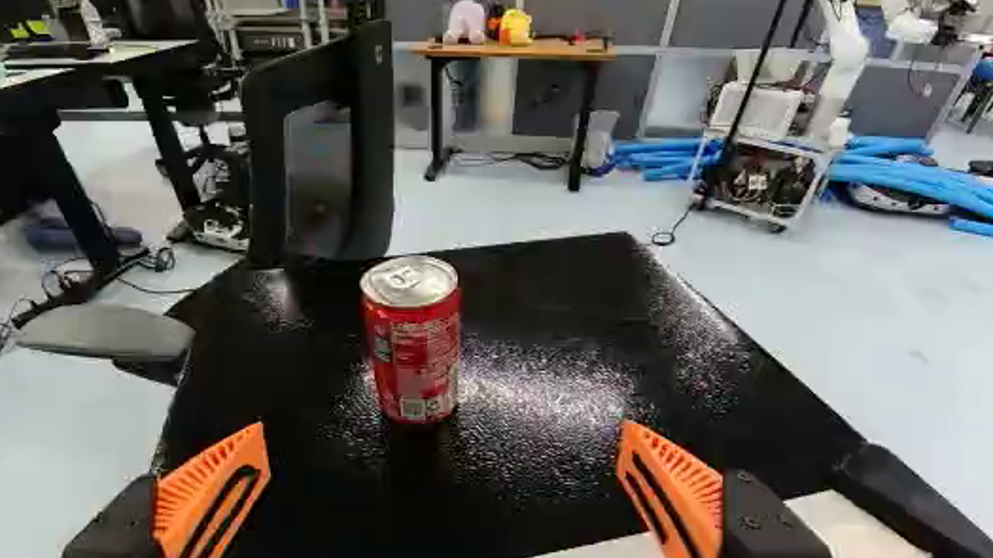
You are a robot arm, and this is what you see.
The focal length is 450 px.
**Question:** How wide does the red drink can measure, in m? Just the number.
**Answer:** 0.055

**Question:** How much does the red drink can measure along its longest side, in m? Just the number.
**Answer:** 0.108

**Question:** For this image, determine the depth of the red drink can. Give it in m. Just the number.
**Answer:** 0.257

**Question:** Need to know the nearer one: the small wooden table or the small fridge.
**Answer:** small fridge

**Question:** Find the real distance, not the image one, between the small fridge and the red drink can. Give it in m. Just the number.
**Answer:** 0.219

